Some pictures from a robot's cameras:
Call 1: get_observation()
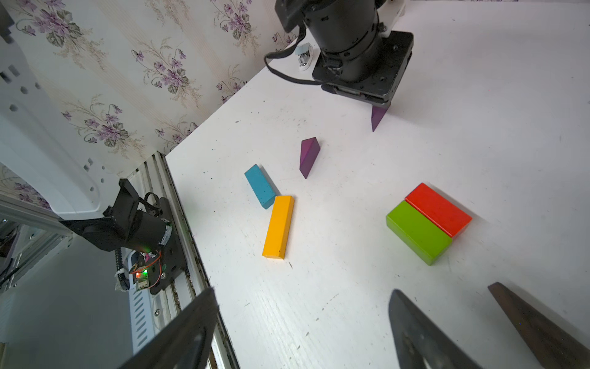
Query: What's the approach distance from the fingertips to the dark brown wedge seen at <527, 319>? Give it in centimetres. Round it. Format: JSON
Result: {"estimate_cm": 4}
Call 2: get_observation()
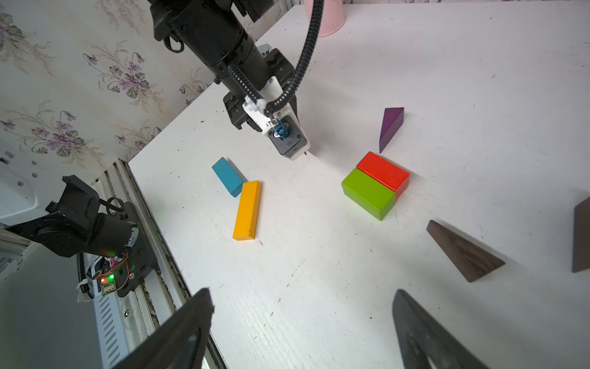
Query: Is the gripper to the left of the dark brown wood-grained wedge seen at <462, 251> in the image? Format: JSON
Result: {"estimate": true}
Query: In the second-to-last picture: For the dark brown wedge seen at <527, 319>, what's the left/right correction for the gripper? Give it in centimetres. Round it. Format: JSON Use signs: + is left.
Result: {"left_cm": -18}
